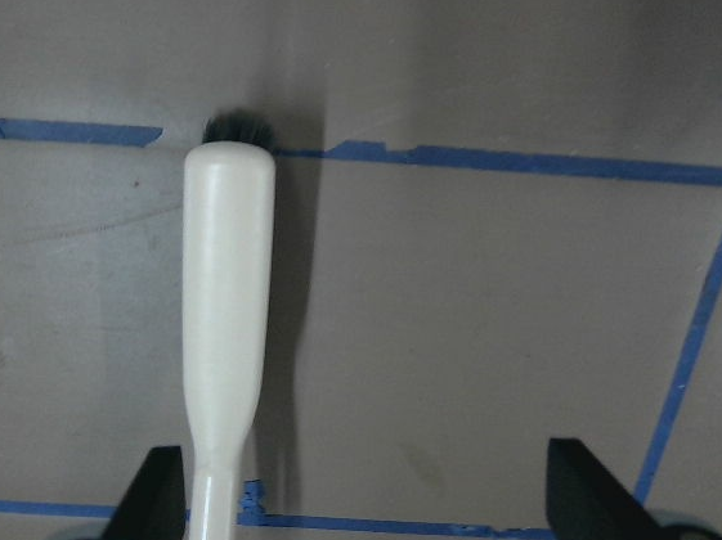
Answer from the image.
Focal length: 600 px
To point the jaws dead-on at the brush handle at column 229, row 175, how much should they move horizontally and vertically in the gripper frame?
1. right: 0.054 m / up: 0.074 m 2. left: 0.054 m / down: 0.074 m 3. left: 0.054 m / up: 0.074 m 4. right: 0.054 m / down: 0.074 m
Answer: 3
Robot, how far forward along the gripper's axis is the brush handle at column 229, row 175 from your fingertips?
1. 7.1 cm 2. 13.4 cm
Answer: 2
